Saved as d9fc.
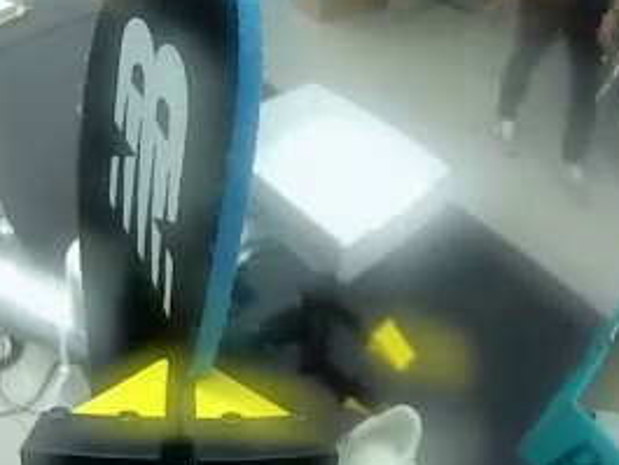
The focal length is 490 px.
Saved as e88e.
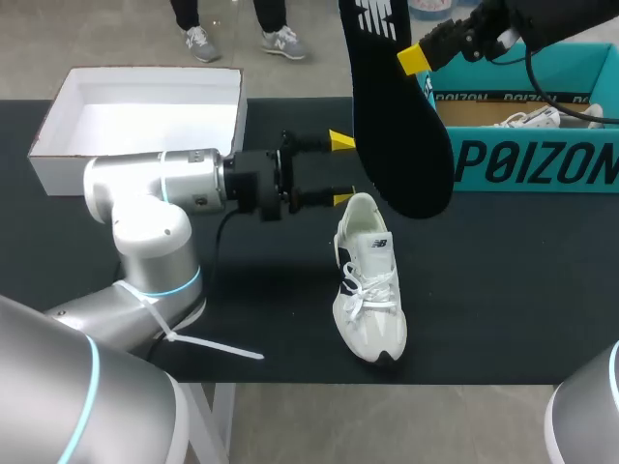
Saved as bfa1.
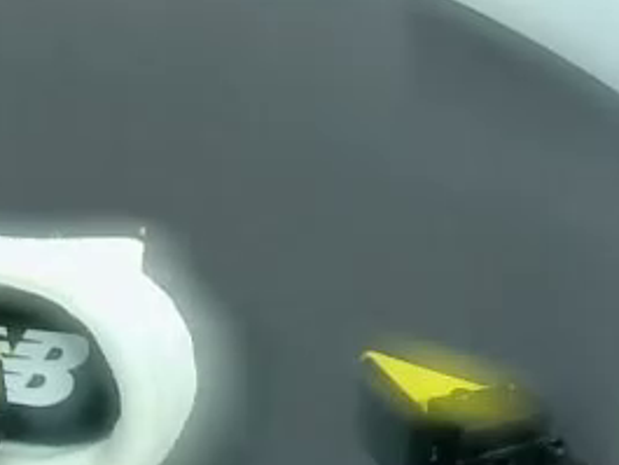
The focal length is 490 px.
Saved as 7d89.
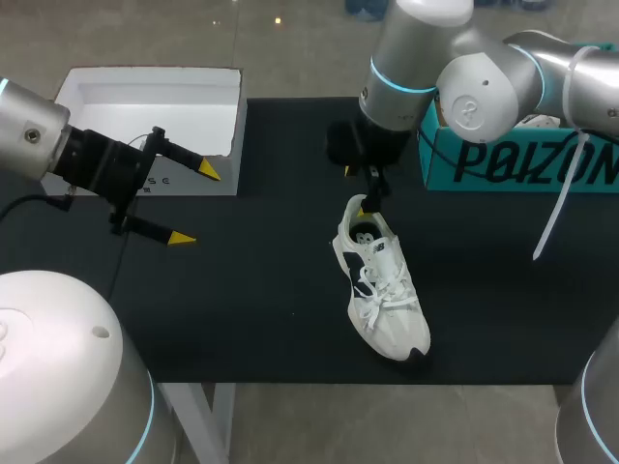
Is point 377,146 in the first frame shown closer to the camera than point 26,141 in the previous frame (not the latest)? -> nope
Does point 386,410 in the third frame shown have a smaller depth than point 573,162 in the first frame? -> yep
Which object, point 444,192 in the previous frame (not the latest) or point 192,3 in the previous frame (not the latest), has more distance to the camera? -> point 444,192 in the previous frame (not the latest)
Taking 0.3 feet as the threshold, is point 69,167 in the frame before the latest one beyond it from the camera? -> yep
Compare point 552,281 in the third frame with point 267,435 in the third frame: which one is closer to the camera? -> point 267,435 in the third frame
